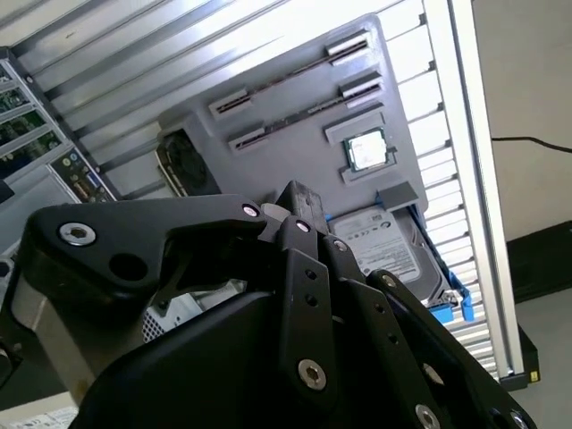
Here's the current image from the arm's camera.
Query: Checking: how far is the spot at <533, 161> from my camera right now?
(A) 1.185 m
(B) 2.352 m
Result: A
Query: Estimate the camera's range to the spot at <235, 91>.
(A) 0.167 m
(B) 0.316 m
(C) 0.088 m
(D) 0.047 m
Result: B
Query: what depth is the spot at <521, 169> at
(A) 0.595 m
(B) 0.420 m
(C) 0.843 m
(D) 1.196 m
Result: D
Query: How far away does the spot at <404, 131> sit from the point where this was shot?
(A) 0.337 m
(B) 1.321 m
(C) 0.667 m
Result: A
Query: What is the direct line distance between the spot at <521, 169> and the spot at <141, 52>?
(A) 0.538 m
(B) 0.833 m
(C) 1.289 m
Result: C
Query: How much distance lies between the spot at <235, 91> and the spot at <404, 131>, point to point?
(A) 0.045 m
(B) 0.085 m
(C) 0.312 m
(D) 0.163 m
Result: D
